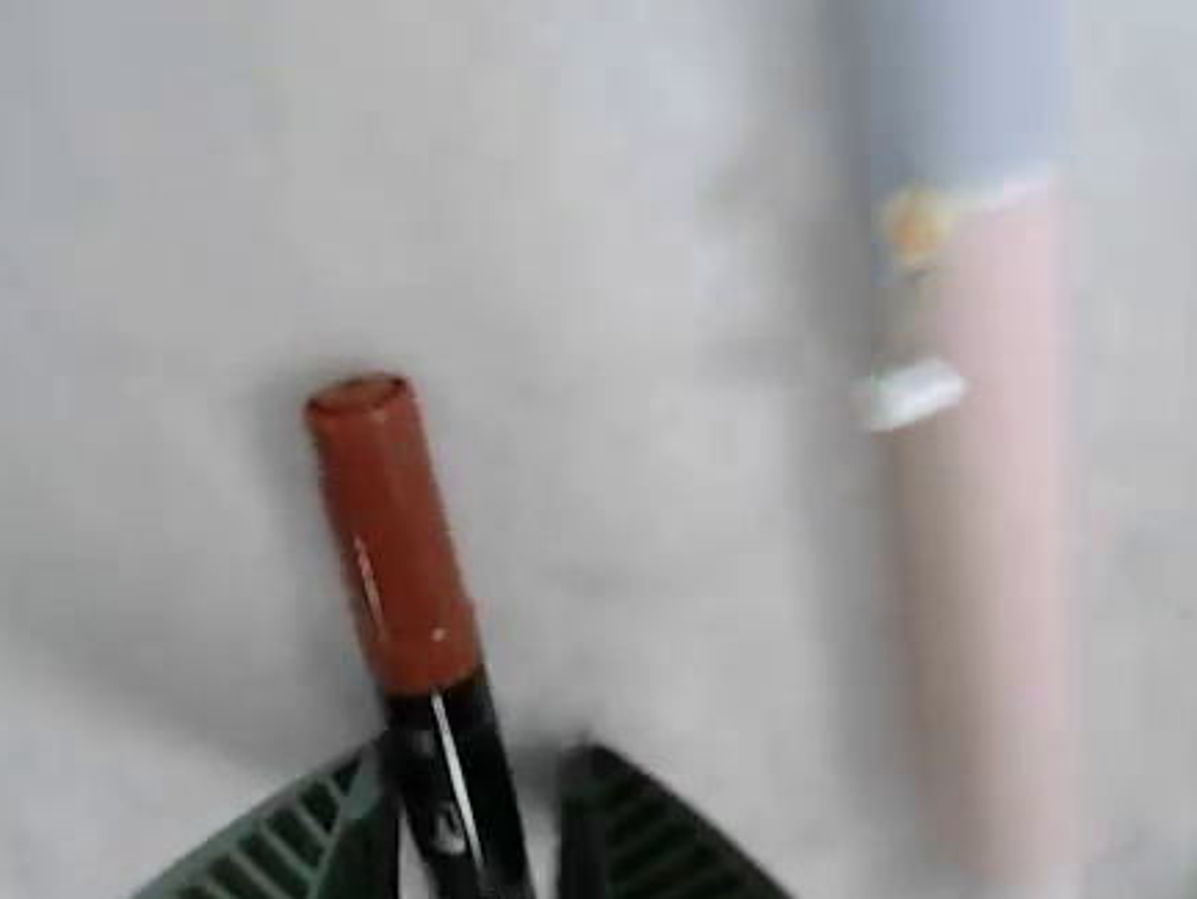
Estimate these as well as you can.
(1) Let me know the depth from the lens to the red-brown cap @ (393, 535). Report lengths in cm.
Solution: About 11.9 cm
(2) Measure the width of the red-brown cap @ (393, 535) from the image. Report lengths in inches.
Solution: About 0.4 in
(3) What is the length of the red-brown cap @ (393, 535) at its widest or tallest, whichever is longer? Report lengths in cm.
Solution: About 3.3 cm
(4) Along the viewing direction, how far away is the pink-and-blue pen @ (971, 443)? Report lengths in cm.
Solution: About 11.7 cm
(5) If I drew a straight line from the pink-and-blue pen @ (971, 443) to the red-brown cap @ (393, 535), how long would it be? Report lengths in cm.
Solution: About 5.5 cm
